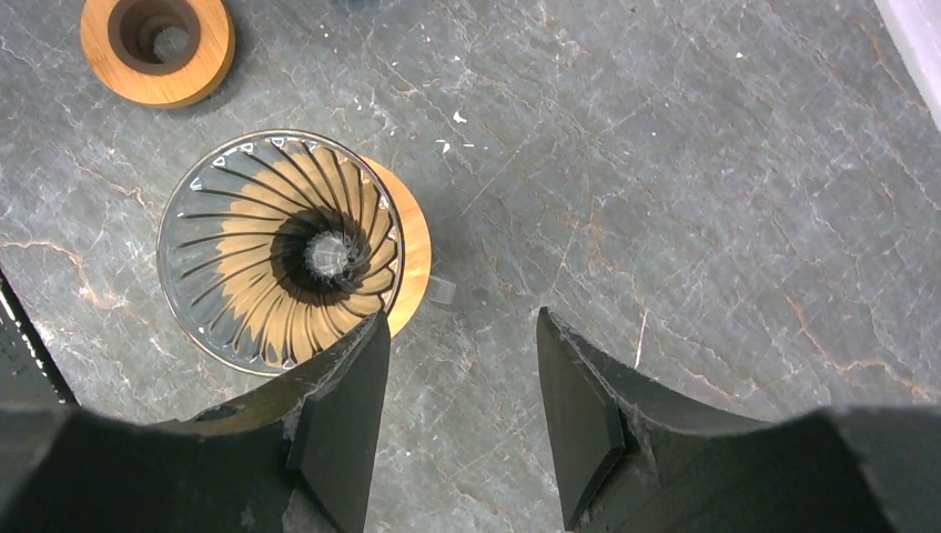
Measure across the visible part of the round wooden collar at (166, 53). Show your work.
Actual size ≈ 9.9 cm
Edges: (84, 53), (233, 53)
Size in pixels = 233 − 84 = 149 px
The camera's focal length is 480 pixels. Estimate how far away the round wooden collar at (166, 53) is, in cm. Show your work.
Depth = focal length × actual size ÷ size in pixels = 480 × 9.9 ÷ 149 = 31.9 cm
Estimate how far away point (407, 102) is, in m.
0.367
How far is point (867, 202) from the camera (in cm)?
39.1
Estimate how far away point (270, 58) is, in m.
0.360
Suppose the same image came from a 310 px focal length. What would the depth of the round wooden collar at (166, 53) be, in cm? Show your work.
Depth = focal length × actual size ÷ size in pixels = 310 × 9.9 ÷ 149 = 20.6 cm
